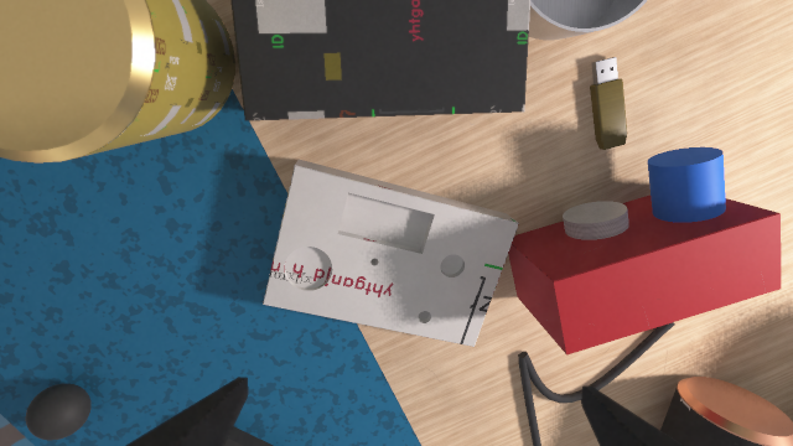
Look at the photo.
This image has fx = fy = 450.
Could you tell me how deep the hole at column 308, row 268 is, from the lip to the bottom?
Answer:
~0.3 cm
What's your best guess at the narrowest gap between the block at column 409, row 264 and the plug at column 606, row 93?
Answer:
~6.6 cm
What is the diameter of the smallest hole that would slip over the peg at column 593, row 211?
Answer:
~3.3 cm
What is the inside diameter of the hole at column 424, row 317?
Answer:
~0.8 cm
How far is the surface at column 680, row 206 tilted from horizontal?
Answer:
~47°
